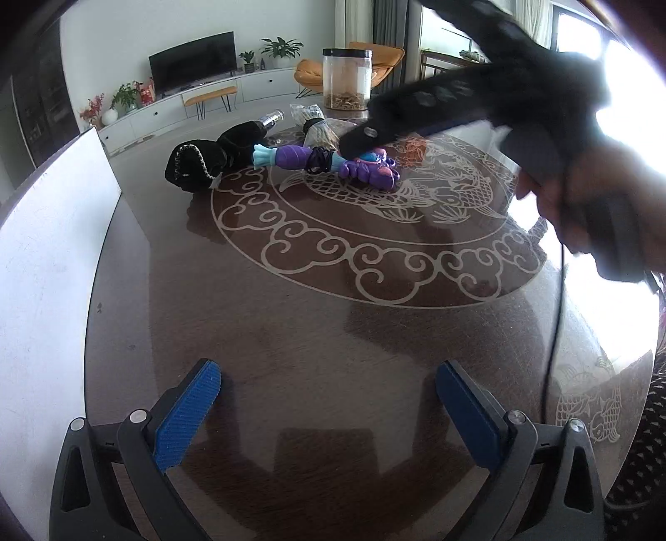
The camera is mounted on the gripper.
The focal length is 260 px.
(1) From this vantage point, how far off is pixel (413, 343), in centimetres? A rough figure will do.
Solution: 12 centimetres
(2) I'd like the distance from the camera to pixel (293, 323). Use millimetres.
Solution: 130 millimetres
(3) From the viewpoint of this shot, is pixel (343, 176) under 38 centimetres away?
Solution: Yes
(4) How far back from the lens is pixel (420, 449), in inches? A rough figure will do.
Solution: 4 inches
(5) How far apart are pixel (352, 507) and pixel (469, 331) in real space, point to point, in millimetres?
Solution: 108 millimetres
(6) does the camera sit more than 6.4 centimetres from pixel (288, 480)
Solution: Yes
